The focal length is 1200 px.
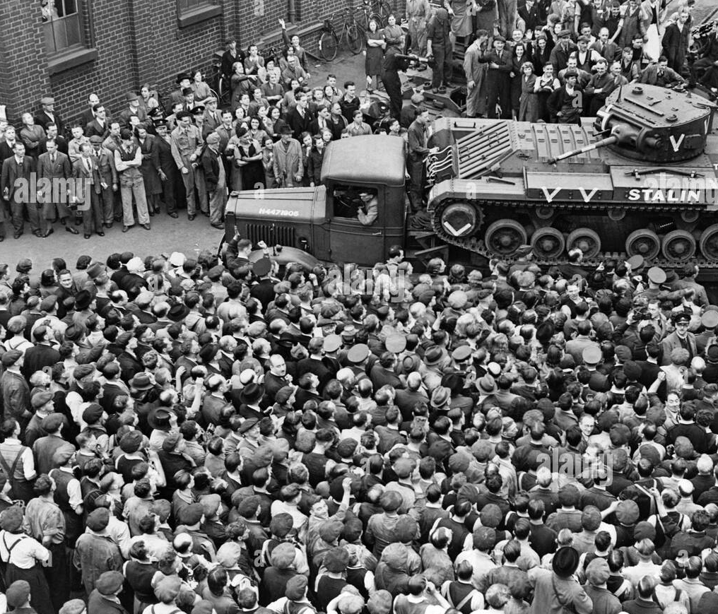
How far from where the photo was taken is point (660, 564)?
10086 millimetres

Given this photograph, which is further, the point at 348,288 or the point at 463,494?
the point at 348,288

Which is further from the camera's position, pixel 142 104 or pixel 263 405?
pixel 142 104

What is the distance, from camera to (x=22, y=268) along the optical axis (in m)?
15.1

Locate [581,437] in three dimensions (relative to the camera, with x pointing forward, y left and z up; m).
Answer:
(11.80, -2.19, -1.28)

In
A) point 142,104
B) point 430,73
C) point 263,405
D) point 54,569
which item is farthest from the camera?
point 430,73

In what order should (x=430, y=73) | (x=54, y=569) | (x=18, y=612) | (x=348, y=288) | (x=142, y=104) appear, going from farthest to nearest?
(x=430, y=73)
(x=142, y=104)
(x=348, y=288)
(x=54, y=569)
(x=18, y=612)

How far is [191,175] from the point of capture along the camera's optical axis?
20958mm

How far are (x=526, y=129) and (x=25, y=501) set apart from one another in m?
10.5

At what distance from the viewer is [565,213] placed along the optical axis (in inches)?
724

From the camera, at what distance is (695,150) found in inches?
716

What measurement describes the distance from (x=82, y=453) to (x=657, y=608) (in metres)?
5.64

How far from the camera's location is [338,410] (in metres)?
12.3

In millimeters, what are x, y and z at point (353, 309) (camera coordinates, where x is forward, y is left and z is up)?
(14696, 65, -26)

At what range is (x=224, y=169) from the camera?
2078cm

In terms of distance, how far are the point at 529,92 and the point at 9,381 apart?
44.0ft

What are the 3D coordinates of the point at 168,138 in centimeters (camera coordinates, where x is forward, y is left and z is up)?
(2073, 327, 289)

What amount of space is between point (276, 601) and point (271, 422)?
232 cm

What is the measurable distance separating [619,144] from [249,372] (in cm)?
819

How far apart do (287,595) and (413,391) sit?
3.58 metres

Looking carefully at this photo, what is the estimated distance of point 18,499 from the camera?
11.9 m

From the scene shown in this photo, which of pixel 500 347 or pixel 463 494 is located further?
pixel 500 347

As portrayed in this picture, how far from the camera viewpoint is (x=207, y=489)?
11.3 m
